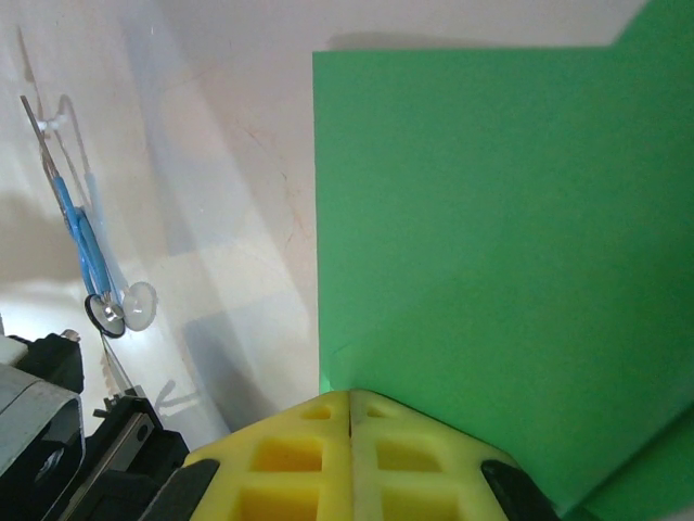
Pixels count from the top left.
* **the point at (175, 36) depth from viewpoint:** 5.2 in.
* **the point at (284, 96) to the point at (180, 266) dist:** 4.9 in.
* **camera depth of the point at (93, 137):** 11.8 in.
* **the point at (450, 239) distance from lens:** 2.5 in.
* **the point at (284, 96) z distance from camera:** 3.6 in.
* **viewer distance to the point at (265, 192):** 4.3 in.
